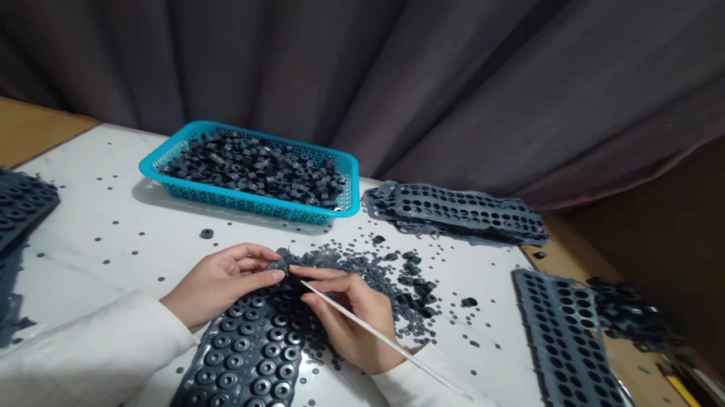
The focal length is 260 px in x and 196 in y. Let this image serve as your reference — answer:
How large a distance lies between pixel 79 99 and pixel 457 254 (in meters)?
0.694

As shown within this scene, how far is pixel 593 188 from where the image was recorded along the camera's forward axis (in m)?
0.592

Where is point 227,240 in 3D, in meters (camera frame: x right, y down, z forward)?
(-0.169, 0.062, 0.292)

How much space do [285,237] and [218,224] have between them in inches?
3.63

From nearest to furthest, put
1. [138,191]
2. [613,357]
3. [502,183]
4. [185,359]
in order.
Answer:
1. [185,359]
2. [138,191]
3. [613,357]
4. [502,183]

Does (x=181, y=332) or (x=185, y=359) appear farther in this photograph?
(x=185, y=359)

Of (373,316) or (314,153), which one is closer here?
(373,316)

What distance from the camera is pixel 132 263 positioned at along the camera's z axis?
0.716 ft

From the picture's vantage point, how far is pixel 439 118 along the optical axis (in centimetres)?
46.0

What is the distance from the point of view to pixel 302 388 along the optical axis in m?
0.198

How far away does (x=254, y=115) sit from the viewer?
0.419 m

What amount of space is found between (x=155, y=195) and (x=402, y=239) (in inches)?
14.68

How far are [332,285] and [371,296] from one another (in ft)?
0.106

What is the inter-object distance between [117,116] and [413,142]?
1.652 ft

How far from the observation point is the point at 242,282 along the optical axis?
0.647 ft

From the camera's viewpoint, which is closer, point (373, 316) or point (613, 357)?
point (373, 316)

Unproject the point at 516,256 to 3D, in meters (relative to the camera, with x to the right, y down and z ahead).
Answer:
(0.255, 0.125, 0.508)

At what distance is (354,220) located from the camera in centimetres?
41.9

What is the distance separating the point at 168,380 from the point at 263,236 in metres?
0.209

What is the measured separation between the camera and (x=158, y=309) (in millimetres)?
152

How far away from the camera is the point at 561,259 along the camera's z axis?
538 mm

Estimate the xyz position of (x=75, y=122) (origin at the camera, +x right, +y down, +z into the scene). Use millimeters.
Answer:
(-453, -176, 341)

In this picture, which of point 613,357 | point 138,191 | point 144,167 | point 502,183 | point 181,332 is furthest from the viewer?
point 502,183
